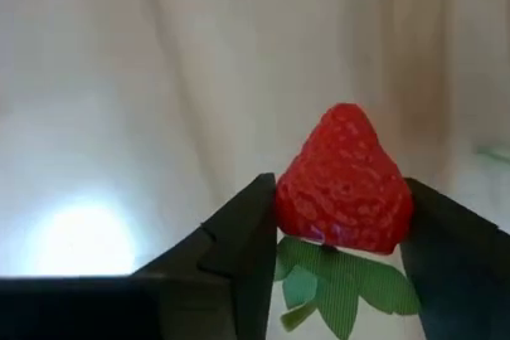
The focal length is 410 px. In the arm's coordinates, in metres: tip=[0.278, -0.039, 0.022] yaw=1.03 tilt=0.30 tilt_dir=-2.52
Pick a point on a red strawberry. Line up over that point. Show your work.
Red strawberry: at (343, 194)
Spot straight below the gripper: (337, 193)
Gap right in the picture ≈ 0.005 m
Gap up in the picture ≈ 0.009 m
Picture right, in the arm's axes = (cos(yaw), sin(yaw)) = (cos(1.03), sin(1.03)) = (0.515, 0.857)
Picture up, in the arm's axes = (-sin(yaw), cos(yaw)) = (-0.857, 0.515)
Move = gap right × picture right + gap up × picture up = 0.005 × (0.515, 0.857) + 0.009 × (-0.857, 0.515) = (-0.005, 0.009) m
Target = tip + move = (0.278, -0.039) + (-0.005, 0.009) = (0.273, -0.030) m
Distance to move = √((-0.005)² + 0.009²) = 0.010 m
Already lined up (within 0.02 m)? 0.010 < 0.02, so yes
